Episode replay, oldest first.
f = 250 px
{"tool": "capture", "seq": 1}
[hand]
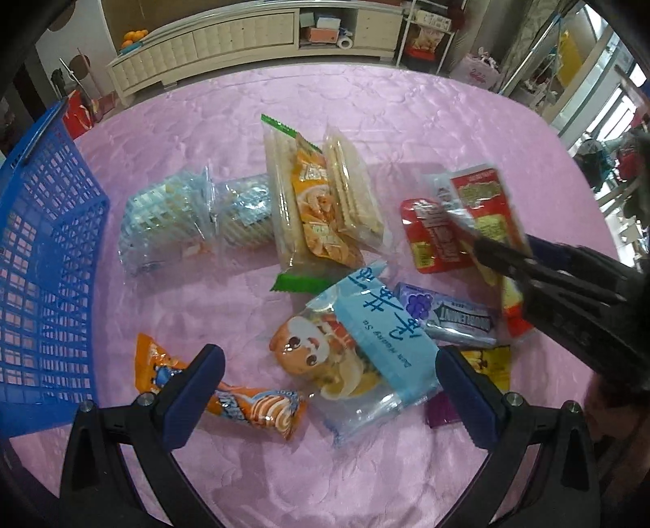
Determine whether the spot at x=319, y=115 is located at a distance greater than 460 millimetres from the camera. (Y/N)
N

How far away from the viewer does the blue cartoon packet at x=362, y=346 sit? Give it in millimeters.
136

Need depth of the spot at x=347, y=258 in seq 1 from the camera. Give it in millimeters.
157

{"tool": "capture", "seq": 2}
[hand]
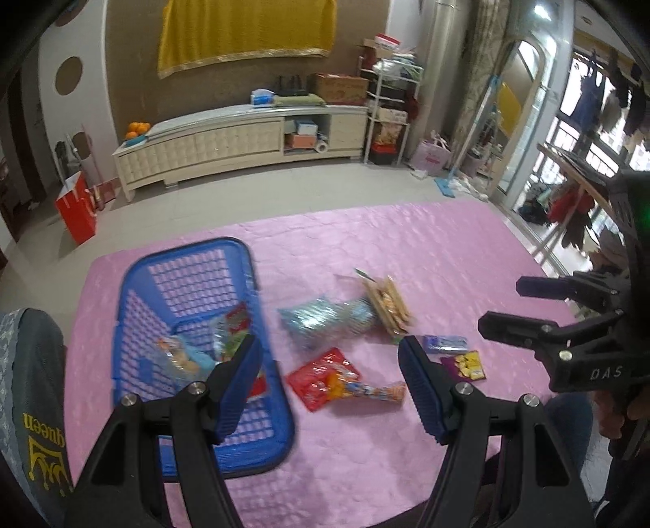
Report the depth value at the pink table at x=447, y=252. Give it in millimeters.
506

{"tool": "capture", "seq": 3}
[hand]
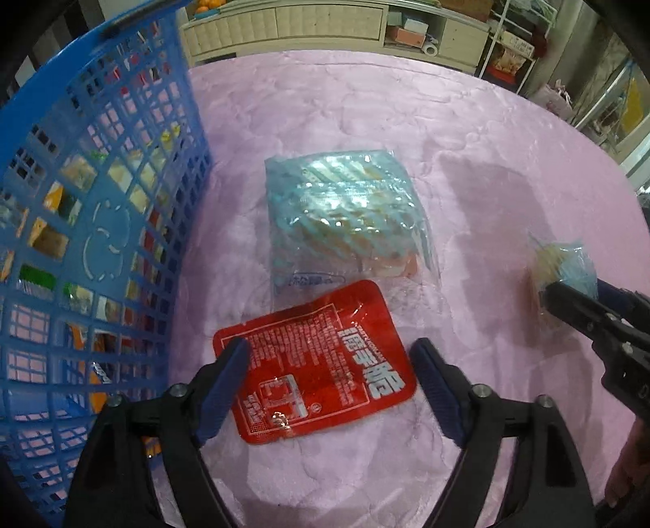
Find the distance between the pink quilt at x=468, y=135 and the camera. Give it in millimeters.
154

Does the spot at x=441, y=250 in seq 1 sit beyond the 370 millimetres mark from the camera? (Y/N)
N

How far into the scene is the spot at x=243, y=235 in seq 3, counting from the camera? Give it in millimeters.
122

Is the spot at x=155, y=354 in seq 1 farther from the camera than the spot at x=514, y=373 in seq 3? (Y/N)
Y

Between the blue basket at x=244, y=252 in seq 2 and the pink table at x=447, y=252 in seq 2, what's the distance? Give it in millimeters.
425

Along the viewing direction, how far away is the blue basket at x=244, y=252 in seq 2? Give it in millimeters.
285

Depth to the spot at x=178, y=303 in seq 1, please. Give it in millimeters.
169

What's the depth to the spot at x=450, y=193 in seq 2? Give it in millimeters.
1553

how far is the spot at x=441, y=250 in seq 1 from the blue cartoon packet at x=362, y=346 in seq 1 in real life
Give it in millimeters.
112

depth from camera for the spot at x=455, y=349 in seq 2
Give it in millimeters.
345

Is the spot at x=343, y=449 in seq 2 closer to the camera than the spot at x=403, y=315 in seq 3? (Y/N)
N

